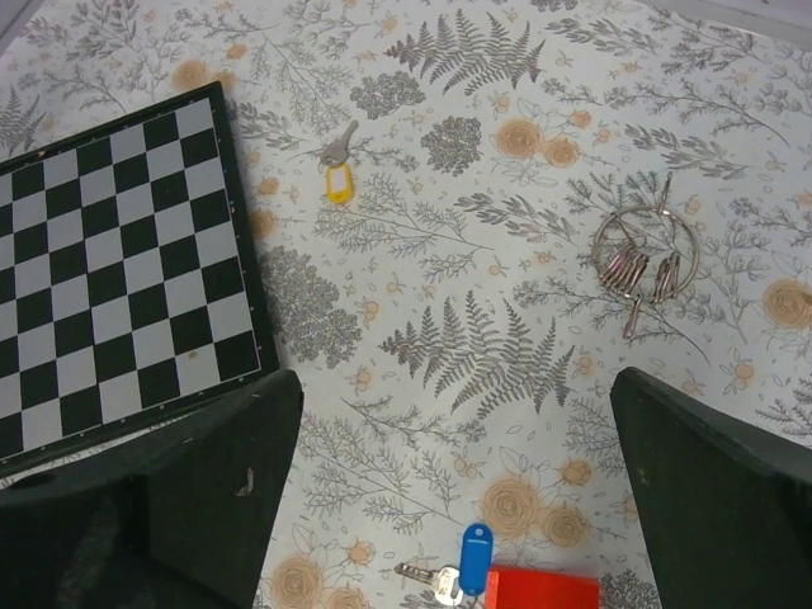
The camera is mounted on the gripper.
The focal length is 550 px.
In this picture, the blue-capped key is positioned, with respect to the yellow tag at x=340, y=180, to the right.
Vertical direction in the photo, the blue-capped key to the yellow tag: up.
